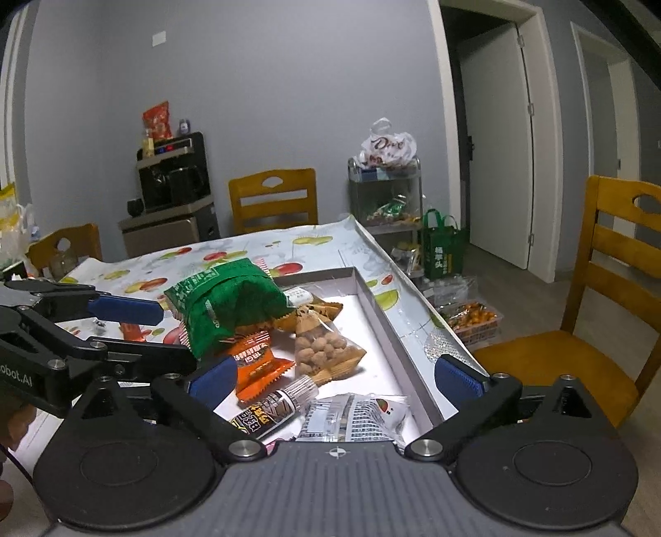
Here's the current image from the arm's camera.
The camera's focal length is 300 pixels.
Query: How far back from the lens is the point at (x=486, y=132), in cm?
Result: 221.9 centimeters.
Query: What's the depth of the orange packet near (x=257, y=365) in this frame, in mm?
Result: I'd estimate 243 millimeters.
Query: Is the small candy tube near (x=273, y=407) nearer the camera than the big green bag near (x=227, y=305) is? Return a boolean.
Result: true
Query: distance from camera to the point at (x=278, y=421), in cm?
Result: It's roughly 19.8 centimeters from the lens.
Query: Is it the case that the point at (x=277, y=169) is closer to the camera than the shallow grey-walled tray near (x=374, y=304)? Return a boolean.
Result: false
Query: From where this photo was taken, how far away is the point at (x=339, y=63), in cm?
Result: It's roughly 132.3 centimeters from the lens.
